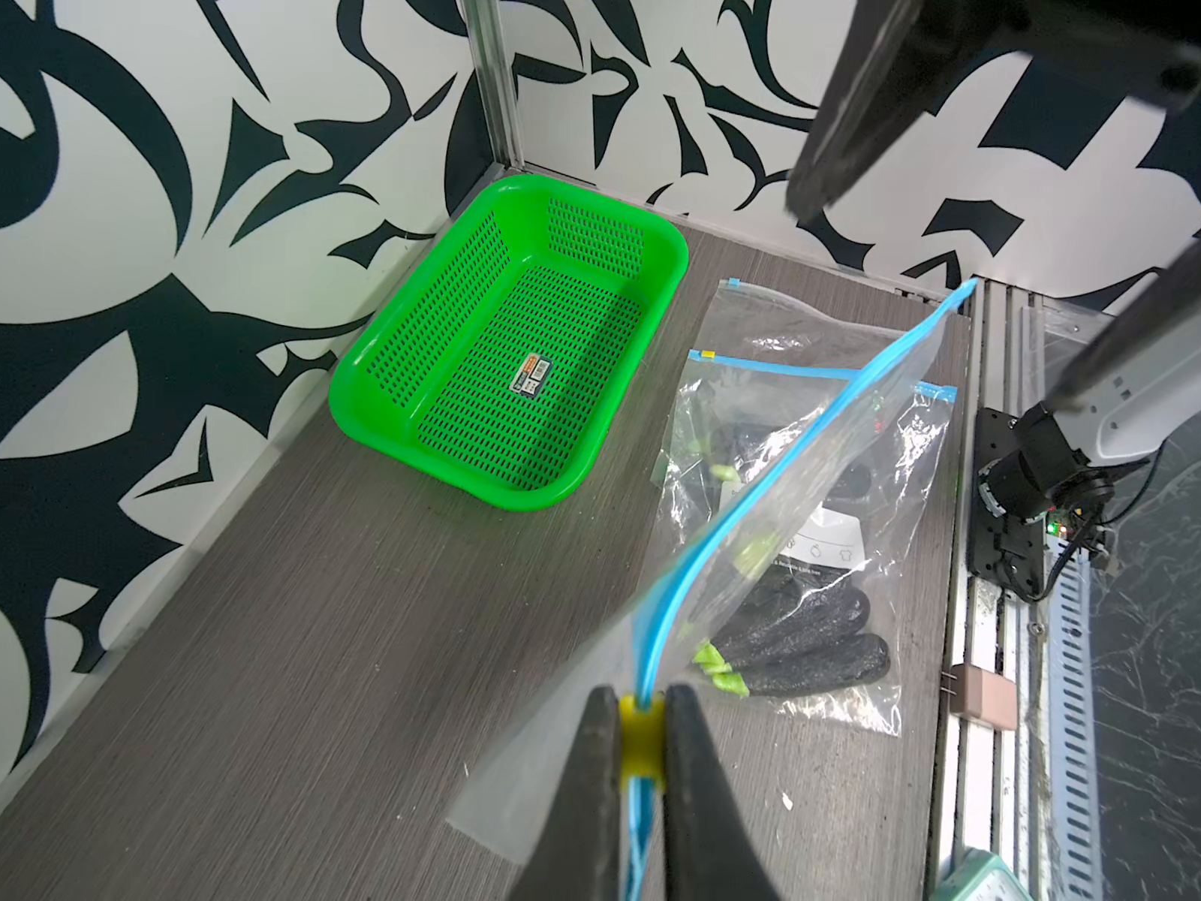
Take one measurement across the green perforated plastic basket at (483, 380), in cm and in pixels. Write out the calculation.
True size ≈ 25.5 cm
Opposite edges: (407, 281), (628, 385)
Size in the image = √((628 − 407)² + (385 − 281)²) = 244 px
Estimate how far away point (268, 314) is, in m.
0.508
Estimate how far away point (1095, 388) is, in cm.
39.9
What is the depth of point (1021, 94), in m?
0.525
